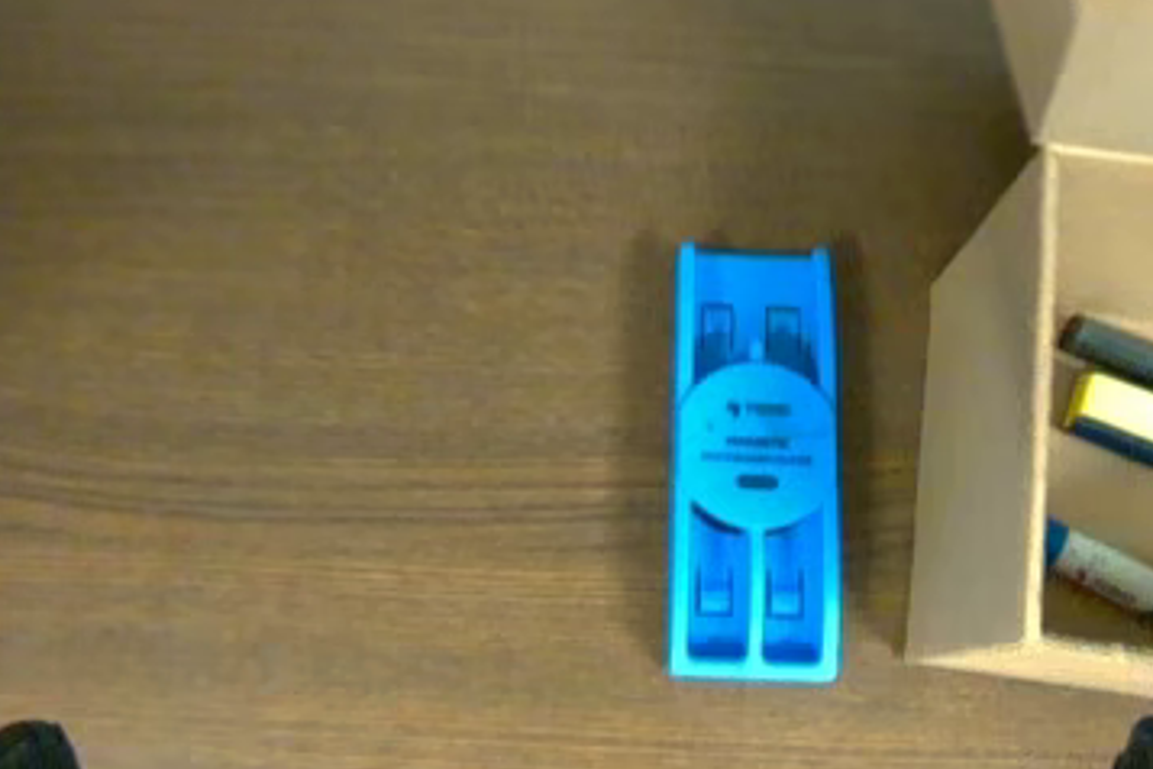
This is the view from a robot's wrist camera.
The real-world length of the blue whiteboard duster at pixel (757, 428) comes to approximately 0.147 meters.
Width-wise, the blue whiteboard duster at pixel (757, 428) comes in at 0.053 meters.
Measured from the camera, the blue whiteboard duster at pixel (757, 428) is 0.340 meters away.
